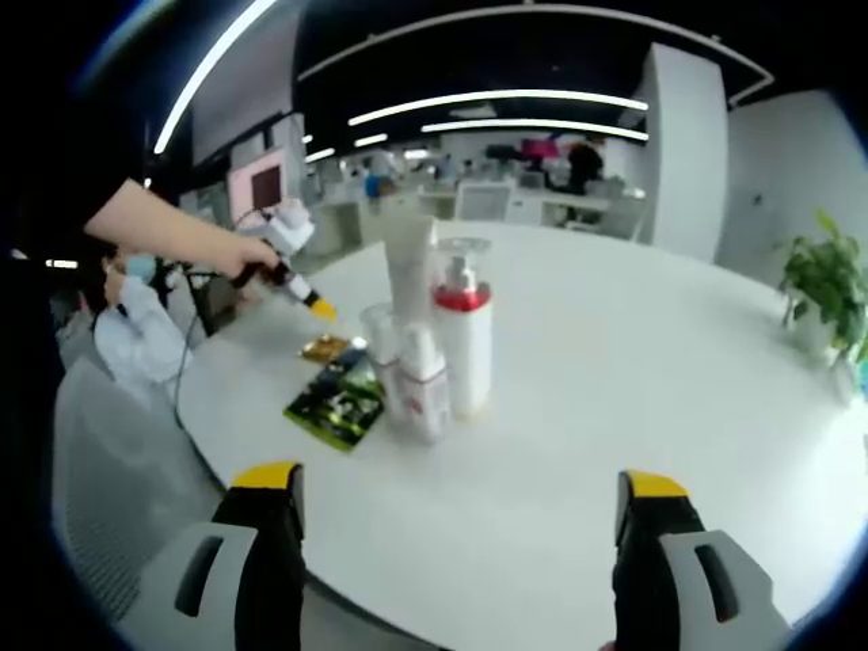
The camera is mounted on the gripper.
| the small white bottle at x=423, y=365 depth estimate | 20.4 centimeters |
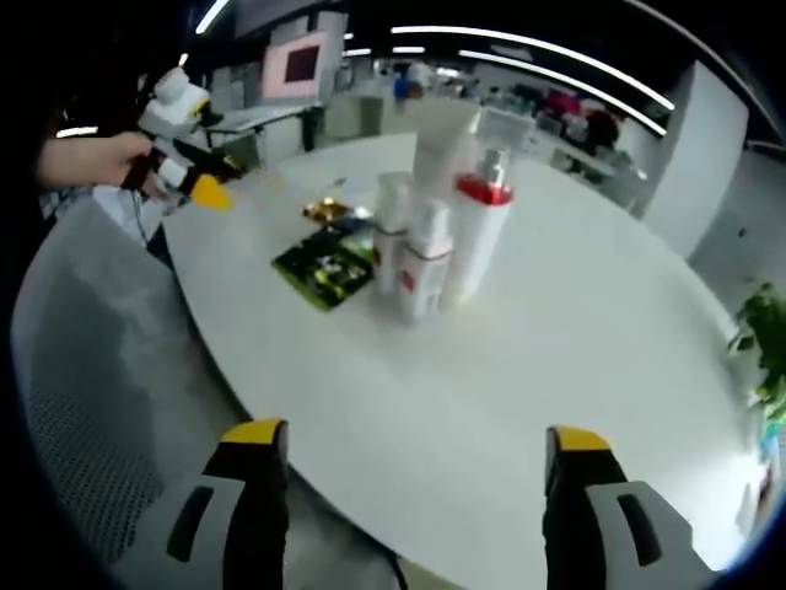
| the small white bottle at x=430, y=245 depth estimate | 17.5 centimeters |
